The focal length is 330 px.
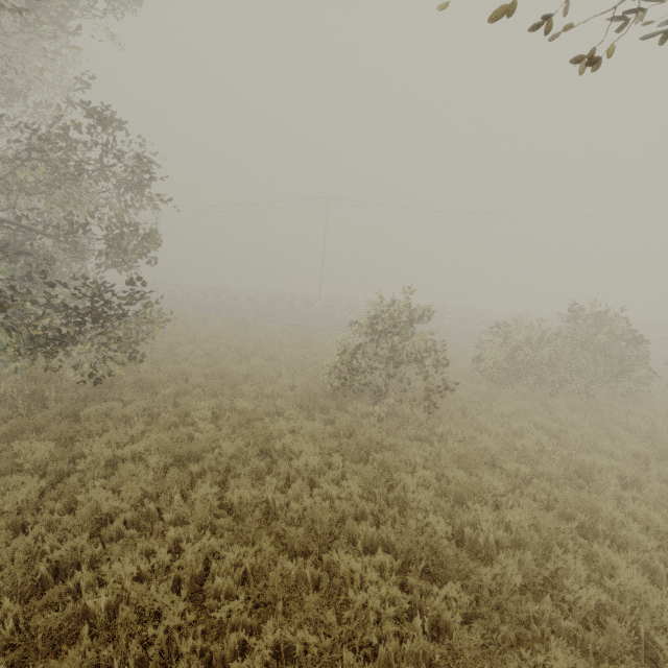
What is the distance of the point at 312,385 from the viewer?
1193 cm

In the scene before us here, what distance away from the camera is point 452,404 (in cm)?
1077

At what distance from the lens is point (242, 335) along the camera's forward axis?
1847 centimetres

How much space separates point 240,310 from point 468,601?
27.1 meters

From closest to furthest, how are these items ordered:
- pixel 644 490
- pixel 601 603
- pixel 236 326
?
pixel 601 603 → pixel 644 490 → pixel 236 326

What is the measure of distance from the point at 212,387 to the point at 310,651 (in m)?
8.41

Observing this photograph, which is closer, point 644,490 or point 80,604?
point 80,604

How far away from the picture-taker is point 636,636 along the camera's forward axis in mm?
4137

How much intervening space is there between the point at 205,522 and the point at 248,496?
0.75 m

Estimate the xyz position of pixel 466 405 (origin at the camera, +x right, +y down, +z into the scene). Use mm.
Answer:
(4447, 2408, 11250)

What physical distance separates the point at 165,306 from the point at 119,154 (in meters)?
22.0

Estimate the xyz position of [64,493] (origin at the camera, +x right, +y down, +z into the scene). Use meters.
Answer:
(-4.53, 2.67, 5.60)

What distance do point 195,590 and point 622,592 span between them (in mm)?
5569

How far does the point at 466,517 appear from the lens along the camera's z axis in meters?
5.59

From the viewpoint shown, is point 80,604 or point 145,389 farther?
point 145,389

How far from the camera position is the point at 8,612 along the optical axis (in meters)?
3.68

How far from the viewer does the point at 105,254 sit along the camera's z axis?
370 inches

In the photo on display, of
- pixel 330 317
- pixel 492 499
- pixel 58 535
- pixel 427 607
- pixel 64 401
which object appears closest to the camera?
pixel 427 607

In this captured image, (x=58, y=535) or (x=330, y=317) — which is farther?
(x=330, y=317)

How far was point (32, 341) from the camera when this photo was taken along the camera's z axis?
8070mm

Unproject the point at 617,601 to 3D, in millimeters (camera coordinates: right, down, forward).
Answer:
(3682, 3479, 4340)

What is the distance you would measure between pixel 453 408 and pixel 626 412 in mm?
6689

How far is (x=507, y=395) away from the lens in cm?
1189
